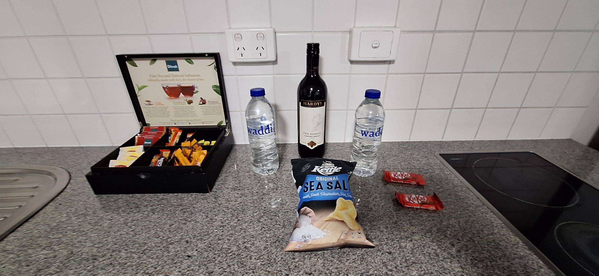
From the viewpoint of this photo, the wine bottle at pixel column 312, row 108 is 0.63 m away.
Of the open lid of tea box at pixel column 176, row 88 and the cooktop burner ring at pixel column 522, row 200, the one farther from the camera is the open lid of tea box.
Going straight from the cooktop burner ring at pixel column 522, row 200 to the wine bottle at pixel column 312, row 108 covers 0.49 m.
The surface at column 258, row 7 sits 0.65 m from the camera.
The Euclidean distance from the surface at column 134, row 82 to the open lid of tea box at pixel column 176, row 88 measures 0.11 m.
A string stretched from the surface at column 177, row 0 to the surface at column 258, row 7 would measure 0.19 m.
